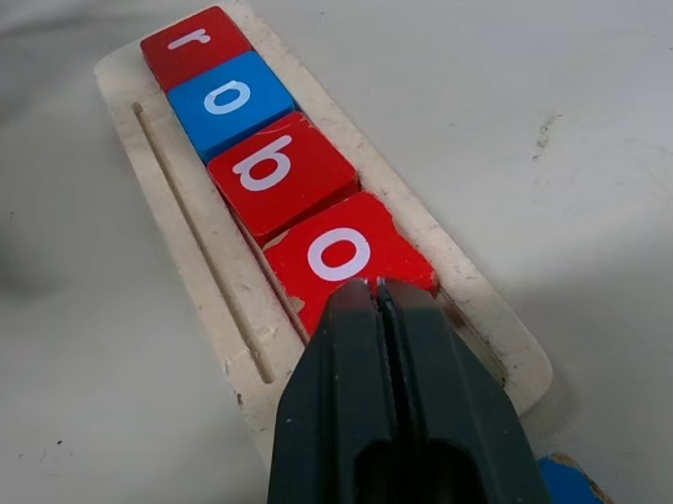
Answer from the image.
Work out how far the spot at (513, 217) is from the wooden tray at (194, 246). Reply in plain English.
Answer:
Around 7.9 centimetres.
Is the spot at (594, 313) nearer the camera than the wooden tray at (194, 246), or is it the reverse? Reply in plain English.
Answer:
The closer one is the spot at (594, 313).
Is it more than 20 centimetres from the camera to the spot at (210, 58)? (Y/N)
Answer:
N
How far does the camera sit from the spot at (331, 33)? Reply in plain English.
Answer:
16.5 centimetres, roughly.
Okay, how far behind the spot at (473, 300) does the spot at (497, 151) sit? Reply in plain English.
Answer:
Around 2.1 centimetres, I think.
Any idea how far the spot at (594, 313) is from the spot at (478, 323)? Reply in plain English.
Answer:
They're about 2.4 centimetres apart.
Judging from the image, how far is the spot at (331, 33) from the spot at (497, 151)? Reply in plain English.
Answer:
I get 7.4 centimetres.
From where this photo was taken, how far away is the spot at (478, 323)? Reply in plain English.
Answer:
The camera is 10.6 centimetres from the spot at (478, 323).
